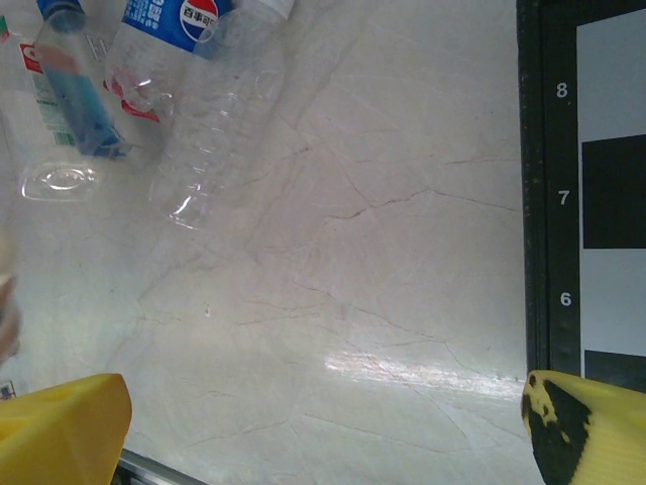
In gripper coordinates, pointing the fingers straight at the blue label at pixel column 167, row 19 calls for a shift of 9.2 cm left and 8.9 cm up.
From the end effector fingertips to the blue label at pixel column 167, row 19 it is 23.6 cm.
